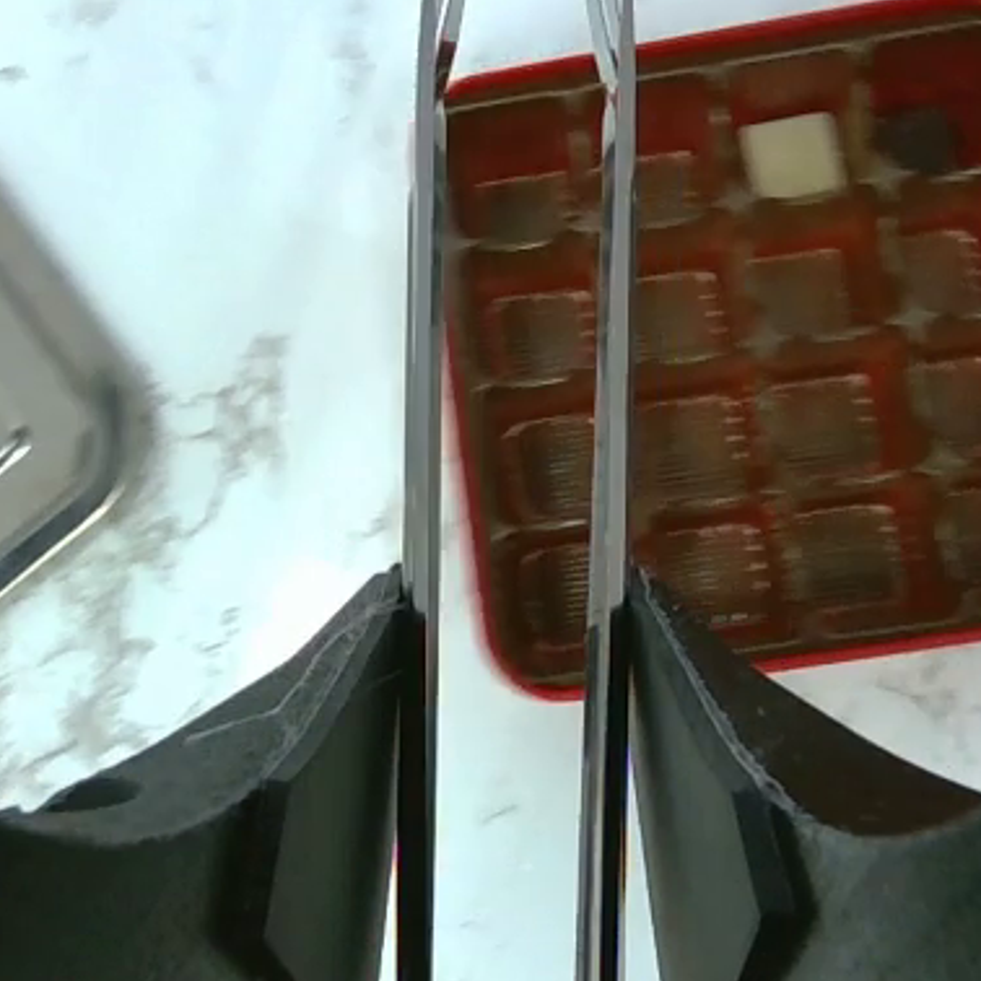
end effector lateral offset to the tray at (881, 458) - right: 4.5 inches
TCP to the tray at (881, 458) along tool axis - 5.0 inches
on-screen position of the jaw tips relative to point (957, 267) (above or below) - below
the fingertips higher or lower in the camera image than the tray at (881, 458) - lower
